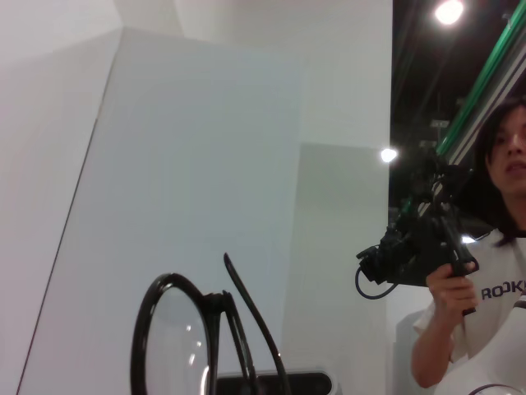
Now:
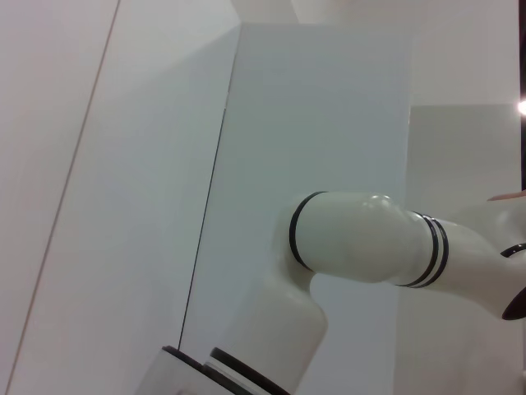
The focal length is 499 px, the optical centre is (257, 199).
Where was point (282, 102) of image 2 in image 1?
[165, 119]
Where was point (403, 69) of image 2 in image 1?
[295, 101]
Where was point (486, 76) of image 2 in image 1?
[360, 122]
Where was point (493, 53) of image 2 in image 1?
[368, 102]
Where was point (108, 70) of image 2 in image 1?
out of view
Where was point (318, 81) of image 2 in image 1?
[207, 101]
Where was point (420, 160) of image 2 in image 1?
[297, 196]
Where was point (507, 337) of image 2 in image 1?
[370, 379]
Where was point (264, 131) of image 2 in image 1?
[142, 149]
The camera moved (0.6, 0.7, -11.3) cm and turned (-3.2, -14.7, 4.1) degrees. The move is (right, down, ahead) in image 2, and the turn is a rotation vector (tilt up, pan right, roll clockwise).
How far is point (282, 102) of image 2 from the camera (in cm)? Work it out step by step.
Match in image 1: (165, 119)
Lens distortion: small
Without the rotation = (165, 119) rotated by (3.2, 14.7, -4.1) degrees = (287, 94)
Disparity in y = 94 − 102 = -8 px, too small to triangulate
Depth ≈ 106.5 cm
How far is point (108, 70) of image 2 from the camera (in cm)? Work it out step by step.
Match in image 1: out of view, so can't triangulate
Depth ≈ 72.8 cm
